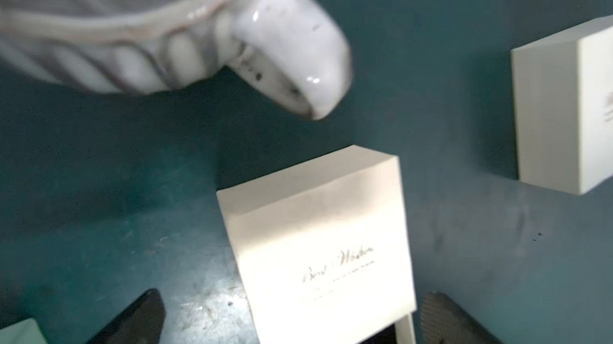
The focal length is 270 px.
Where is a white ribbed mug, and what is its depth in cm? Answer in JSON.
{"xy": [121, 27], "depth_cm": 4.6}
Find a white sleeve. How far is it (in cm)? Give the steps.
Position in the image: (321, 256)
Edge pixels: (245, 288), (407, 240)
Size in pixels = sqrt((407 - 245)^2 + (288 - 240)^2) = 169 px
True size: about 7.5 cm
Depth = focal length * true size / size in pixels = 270 * 7.5 / 169 = 12.0 cm
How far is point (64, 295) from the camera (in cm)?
11.4
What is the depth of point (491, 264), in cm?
20.5
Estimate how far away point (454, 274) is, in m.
0.192
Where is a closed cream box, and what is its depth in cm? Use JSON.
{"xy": [597, 98], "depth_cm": 15.5}
